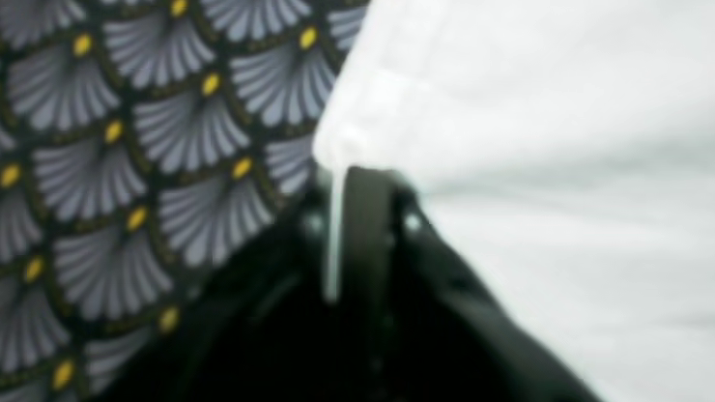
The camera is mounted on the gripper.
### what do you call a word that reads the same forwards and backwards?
a palindrome

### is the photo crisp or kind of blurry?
kind of blurry

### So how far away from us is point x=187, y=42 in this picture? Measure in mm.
I'd say 143mm.

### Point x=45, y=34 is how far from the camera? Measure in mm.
Roughly 149mm.

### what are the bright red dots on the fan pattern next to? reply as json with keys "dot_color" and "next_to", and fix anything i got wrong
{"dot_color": "yellow, not red", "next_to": "the grey fan shapes"}

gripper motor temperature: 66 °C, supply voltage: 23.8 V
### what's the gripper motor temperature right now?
the gripper motor is at 66 °C.

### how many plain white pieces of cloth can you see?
just one

